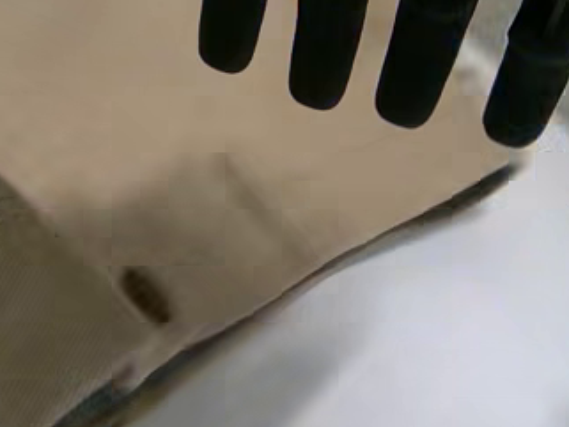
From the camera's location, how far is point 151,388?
19.7 cm

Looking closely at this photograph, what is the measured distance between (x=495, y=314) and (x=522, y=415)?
0.058m

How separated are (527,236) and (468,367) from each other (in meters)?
0.148

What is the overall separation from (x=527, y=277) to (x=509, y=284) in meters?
0.022

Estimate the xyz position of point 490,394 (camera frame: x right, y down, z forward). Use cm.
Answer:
(8.3, 7.4, 28.6)

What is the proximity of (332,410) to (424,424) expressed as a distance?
0.135 ft

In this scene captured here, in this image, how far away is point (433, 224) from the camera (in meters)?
0.362

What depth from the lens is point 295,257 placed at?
27.6 centimetres

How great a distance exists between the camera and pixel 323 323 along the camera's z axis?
26.1 centimetres

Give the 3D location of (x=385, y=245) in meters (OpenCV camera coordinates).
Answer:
(0.045, 0.015, 0.323)

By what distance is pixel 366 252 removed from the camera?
12.22 inches

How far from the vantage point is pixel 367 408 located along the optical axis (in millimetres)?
241

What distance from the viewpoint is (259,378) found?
223mm

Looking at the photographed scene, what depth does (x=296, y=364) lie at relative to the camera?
23.8cm

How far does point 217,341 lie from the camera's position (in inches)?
8.88

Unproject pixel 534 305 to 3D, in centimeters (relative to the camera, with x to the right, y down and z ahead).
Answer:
(12.5, 4.7, 36.0)
